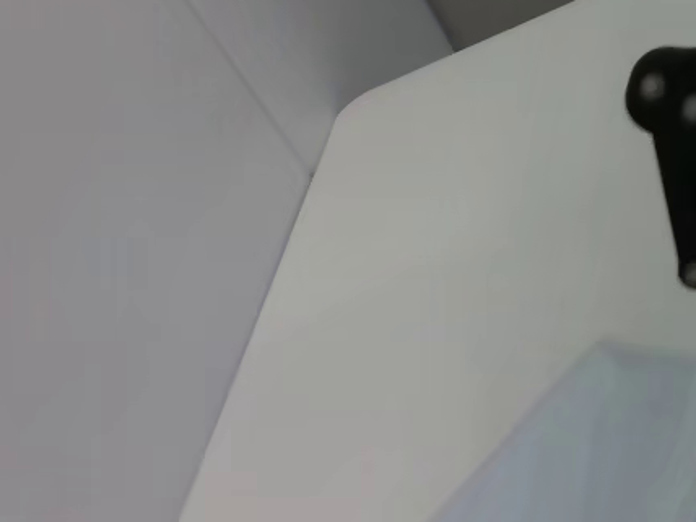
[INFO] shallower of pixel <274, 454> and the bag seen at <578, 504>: the bag seen at <578, 504>
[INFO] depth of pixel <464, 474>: 422 millimetres
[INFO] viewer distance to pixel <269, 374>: 561 millimetres
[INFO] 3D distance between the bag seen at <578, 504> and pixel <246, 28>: 422 millimetres
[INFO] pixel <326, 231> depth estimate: 643 millimetres
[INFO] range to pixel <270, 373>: 561 millimetres
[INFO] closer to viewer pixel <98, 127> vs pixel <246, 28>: pixel <98, 127>
